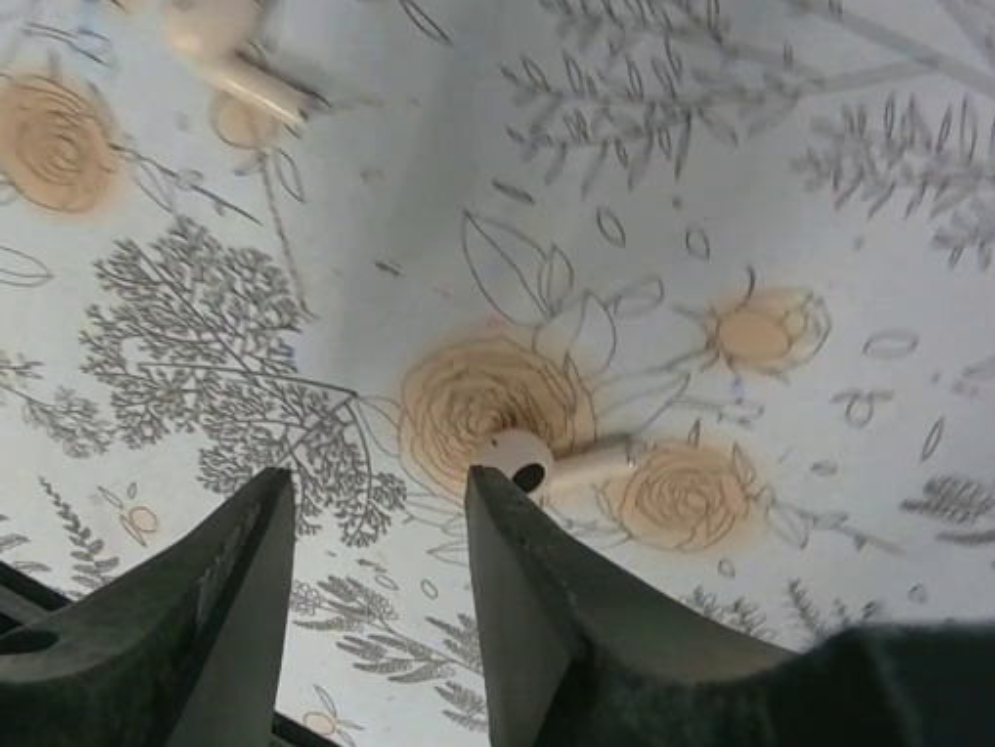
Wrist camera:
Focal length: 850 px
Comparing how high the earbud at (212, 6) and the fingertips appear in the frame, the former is higher.
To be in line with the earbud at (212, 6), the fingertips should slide 28 mm left.
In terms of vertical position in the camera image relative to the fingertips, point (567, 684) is further down.
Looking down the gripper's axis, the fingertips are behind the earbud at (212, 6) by 58 mm.
